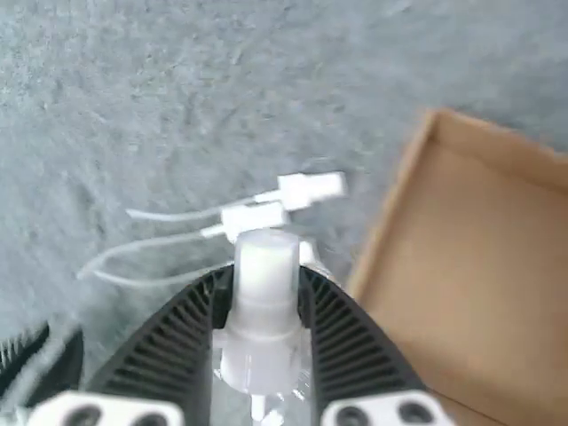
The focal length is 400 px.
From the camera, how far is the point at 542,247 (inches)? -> 11.5
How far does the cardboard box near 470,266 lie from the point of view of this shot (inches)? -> 11.7
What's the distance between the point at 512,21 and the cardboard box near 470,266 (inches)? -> 8.2
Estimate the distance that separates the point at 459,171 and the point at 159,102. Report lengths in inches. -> 9.9
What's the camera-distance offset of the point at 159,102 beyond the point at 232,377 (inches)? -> 8.4
